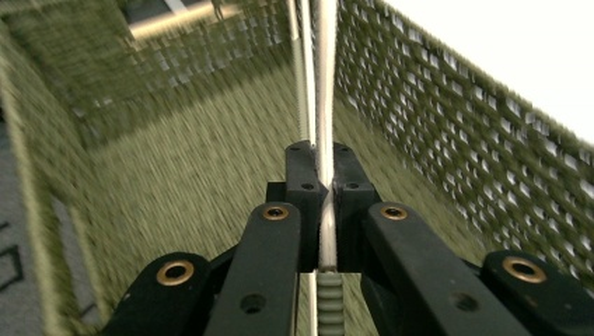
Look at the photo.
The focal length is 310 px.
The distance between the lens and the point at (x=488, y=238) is 25 centimetres.
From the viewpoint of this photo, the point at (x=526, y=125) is 18 centimetres away.
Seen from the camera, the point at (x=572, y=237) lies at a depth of 19 centimetres.
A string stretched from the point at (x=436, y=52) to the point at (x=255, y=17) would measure 20 centimetres.
